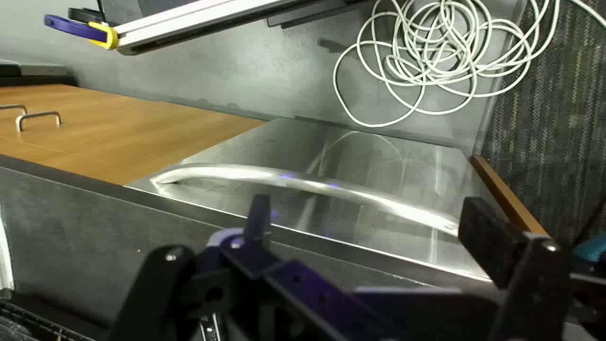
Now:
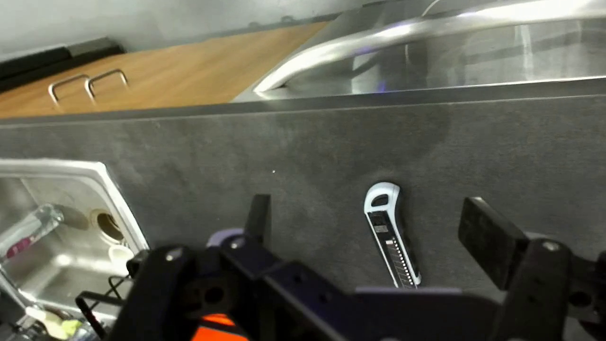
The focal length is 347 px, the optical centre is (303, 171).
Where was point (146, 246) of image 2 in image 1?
[11, 284]
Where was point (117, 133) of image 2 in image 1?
[20, 182]
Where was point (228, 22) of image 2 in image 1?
[182, 92]
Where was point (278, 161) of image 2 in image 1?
[143, 243]
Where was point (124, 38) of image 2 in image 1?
[82, 72]
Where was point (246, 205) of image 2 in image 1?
[111, 271]
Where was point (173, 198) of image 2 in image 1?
[51, 248]
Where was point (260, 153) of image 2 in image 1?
[132, 233]
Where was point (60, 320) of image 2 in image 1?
out of view
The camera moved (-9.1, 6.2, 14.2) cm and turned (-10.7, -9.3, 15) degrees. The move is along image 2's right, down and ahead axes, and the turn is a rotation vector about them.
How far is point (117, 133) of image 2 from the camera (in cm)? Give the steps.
In image 1: (20, 182)
Lens distortion: small
Corrected for the turn = (20, 182) rotated by (10.7, 9.3, -15) degrees = (107, 178)
Shift in y = 178 - 133 = 45 px
Pixels from centre = 178 - 171 = 7 px
Depth = (focal length · move down - pixels from centre · move ahead) / shift = (347 · 6.2 - 7 · 14.2) / 45 = (2151.4 - 99.4) / 45 = 2052 / 45 = 45.6 cm
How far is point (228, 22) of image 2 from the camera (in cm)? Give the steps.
In image 1: (182, 92)
Lens distortion: small
Corrected for the turn = (182, 92) rotated by (10.7, 9.3, -15) degrees = (213, 54)
Shift in y = 54 - 22 = 32 px
Pixels from centre = 54 - 171 = -117 px
Depth = (focal length · move down - pixels from centre · move ahead) / shift = (347 · 6.2 - (-117) · 14.2) / 32 = (2151.4 - (-1661.4)) / 32 = 3812.8 / 32 = 119.2 cm
